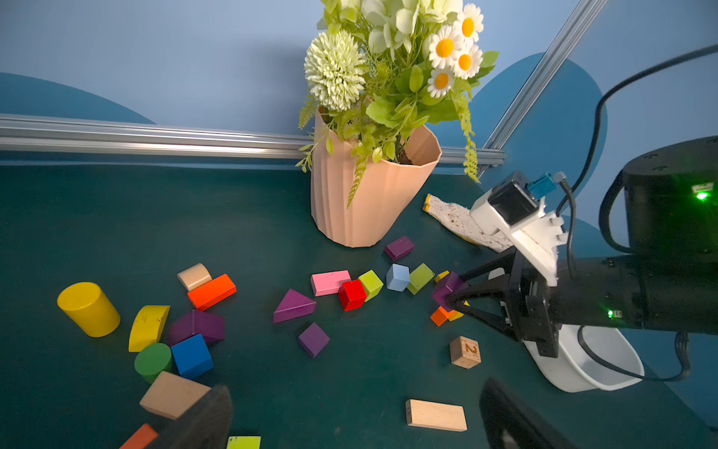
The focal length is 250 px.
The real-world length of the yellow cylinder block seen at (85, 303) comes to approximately 0.059 meters.
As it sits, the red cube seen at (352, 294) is 0.032 meters tall.
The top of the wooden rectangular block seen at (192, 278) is 0.017 meters above the tabletop.
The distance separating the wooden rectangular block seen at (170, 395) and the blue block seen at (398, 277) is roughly 0.304 meters.
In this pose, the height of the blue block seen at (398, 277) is 0.031 meters.
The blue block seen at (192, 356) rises 0.030 meters from the tabletop.
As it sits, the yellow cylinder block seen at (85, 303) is 0.056 meters tall.
